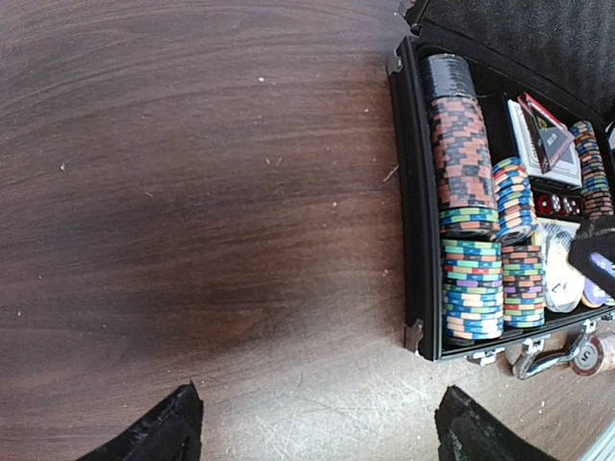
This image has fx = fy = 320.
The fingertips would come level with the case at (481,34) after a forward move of 17.4 centimeters.
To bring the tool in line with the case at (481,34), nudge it right.
